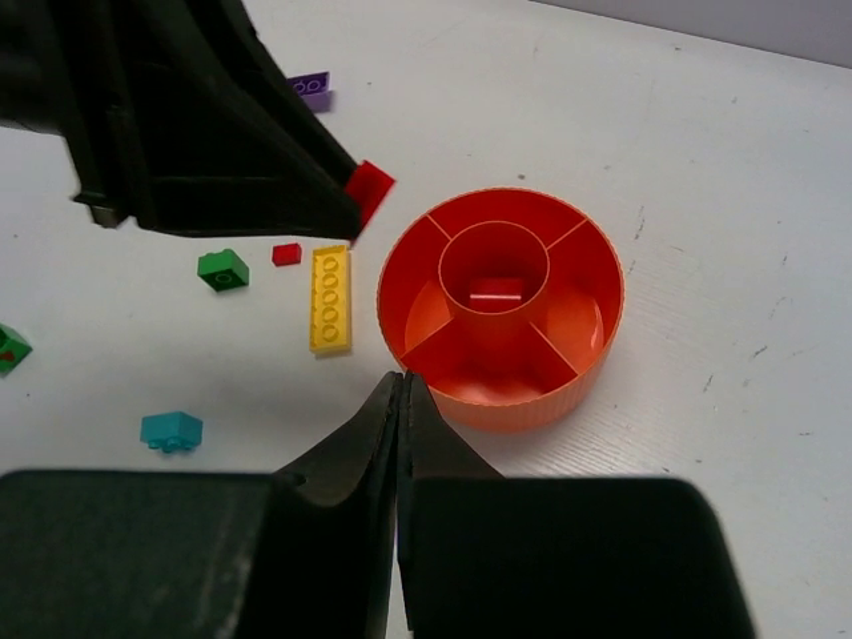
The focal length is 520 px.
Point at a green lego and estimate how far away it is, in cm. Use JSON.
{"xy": [16, 349], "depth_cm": 46.8}
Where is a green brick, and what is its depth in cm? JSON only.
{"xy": [222, 269], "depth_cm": 44.0}
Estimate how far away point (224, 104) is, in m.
0.177
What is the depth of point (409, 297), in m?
0.383
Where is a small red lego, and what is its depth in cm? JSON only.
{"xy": [285, 253], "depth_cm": 46.3}
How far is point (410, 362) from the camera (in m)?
0.312
